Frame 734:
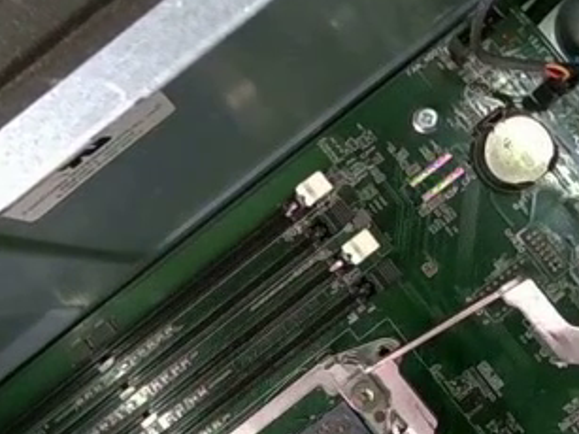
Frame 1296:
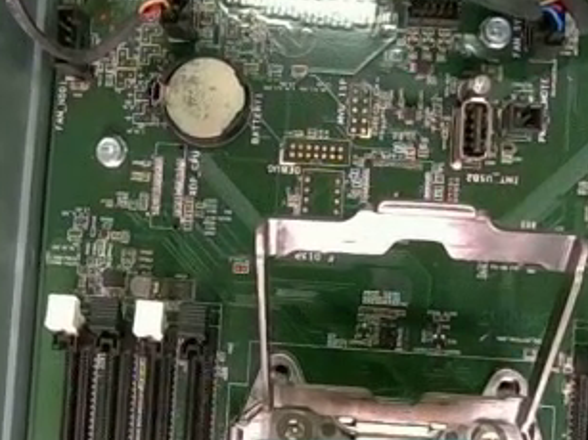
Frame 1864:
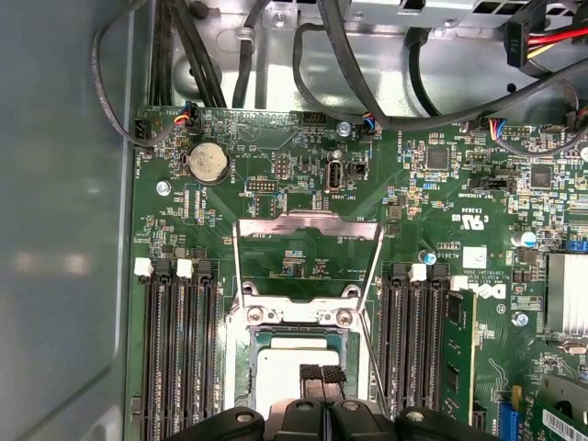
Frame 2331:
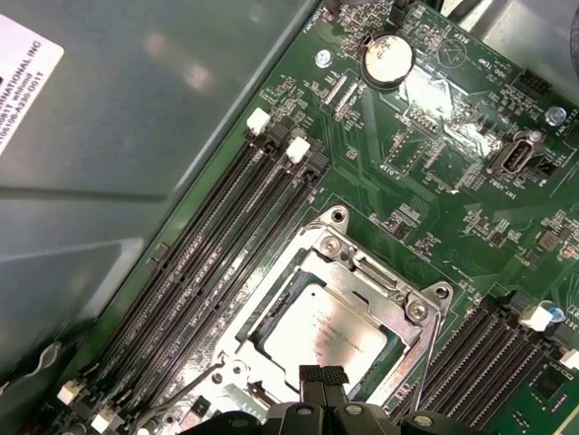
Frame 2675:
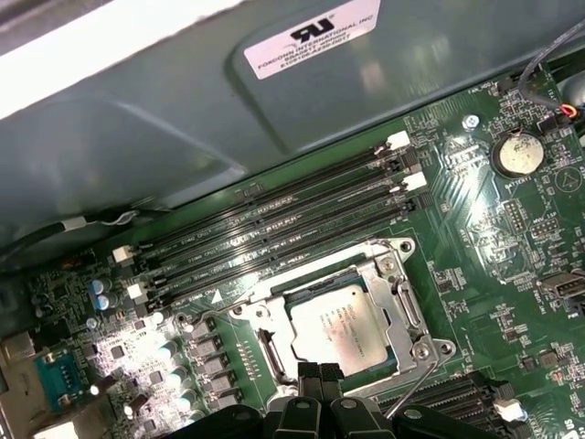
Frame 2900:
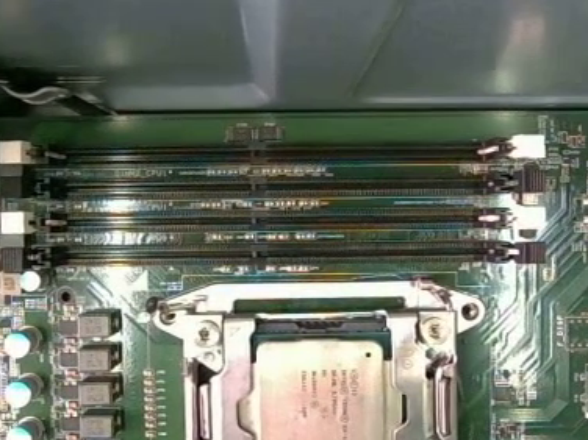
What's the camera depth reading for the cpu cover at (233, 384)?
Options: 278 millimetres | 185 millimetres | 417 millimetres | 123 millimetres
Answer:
185 millimetres
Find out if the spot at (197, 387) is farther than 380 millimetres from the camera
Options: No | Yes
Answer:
No
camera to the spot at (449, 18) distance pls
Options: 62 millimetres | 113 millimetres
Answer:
113 millimetres
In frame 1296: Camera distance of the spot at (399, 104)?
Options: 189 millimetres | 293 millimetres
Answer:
189 millimetres
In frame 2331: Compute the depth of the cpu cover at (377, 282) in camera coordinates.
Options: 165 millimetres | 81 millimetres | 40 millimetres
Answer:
165 millimetres
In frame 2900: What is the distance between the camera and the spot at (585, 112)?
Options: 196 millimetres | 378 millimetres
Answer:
196 millimetres
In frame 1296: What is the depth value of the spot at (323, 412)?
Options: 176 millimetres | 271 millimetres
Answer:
176 millimetres
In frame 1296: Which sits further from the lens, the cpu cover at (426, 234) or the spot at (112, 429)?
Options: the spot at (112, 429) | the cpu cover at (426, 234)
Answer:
the spot at (112, 429)
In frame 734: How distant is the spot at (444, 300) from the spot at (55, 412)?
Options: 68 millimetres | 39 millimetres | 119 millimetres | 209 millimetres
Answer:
119 millimetres
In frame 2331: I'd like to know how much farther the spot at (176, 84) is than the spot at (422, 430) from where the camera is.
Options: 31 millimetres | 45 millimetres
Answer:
31 millimetres
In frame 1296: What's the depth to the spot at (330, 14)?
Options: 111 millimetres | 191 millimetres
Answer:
191 millimetres
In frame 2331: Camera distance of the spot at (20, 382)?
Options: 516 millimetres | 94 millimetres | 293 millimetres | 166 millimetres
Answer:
166 millimetres
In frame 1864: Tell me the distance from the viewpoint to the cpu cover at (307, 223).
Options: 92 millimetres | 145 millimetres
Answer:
145 millimetres
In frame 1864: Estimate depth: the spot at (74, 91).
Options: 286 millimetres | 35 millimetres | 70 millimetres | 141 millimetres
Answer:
141 millimetres
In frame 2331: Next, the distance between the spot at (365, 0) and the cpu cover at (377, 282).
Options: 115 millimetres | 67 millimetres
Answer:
115 millimetres
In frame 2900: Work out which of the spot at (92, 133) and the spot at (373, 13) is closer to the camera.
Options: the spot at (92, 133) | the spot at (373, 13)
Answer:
the spot at (373, 13)
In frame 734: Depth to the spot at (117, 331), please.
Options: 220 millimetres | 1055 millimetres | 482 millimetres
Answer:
220 millimetres
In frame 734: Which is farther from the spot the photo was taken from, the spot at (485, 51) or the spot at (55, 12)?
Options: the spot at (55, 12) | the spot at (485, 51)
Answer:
the spot at (485, 51)
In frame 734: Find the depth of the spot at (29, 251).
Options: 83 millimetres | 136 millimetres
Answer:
136 millimetres
